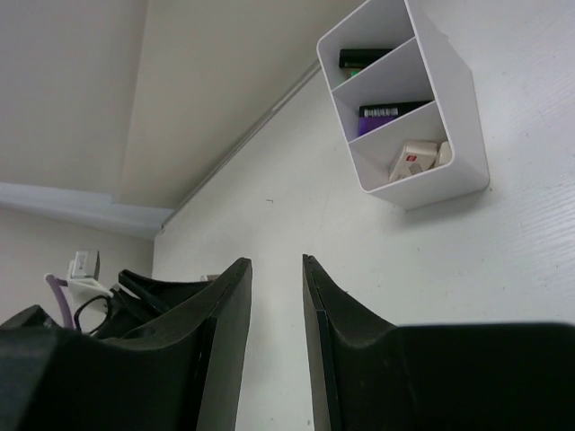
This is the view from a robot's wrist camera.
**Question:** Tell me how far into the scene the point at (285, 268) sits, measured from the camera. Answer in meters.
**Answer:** About 0.52 m.

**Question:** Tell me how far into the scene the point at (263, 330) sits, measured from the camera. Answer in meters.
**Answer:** About 0.52 m.

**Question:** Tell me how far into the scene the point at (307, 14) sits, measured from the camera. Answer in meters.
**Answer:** About 0.53 m.

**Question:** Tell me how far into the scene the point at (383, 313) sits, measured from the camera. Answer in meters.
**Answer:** About 0.37 m.

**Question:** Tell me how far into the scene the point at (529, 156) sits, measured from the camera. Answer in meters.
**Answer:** About 0.30 m.

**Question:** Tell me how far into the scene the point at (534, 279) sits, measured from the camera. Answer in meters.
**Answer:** About 0.28 m.

